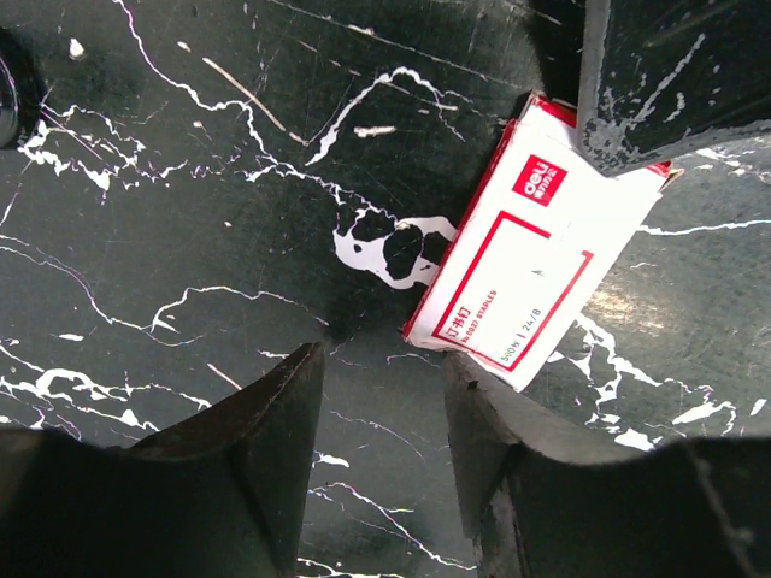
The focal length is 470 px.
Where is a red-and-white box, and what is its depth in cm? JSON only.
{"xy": [547, 225], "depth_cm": 11.9}
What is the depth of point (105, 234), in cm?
15.7
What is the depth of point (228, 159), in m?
0.139
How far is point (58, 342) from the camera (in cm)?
18.0
